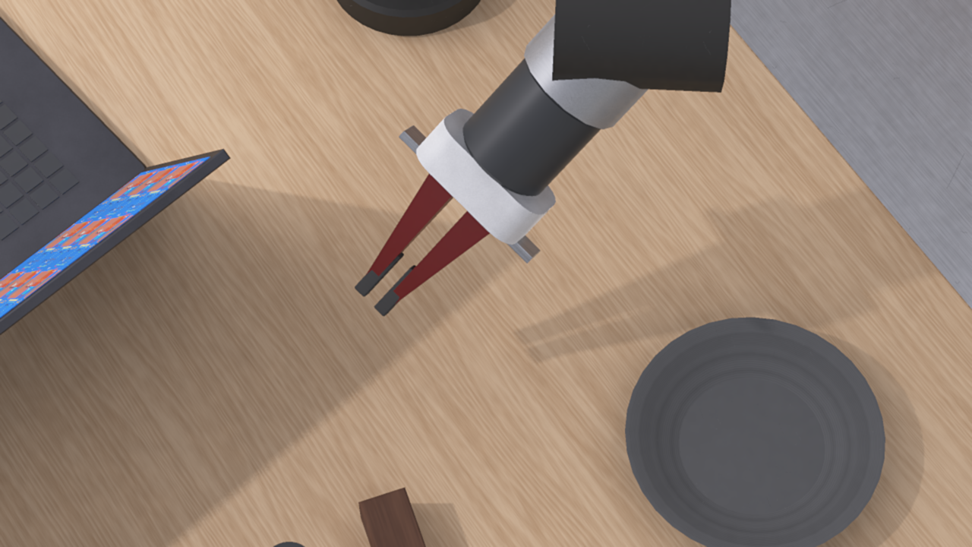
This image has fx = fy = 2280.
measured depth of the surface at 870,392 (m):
1.62
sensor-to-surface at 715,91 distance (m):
1.45
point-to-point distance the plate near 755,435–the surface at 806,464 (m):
0.04
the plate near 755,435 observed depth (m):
1.63
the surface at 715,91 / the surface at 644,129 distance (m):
0.30
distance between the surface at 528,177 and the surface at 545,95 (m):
0.06
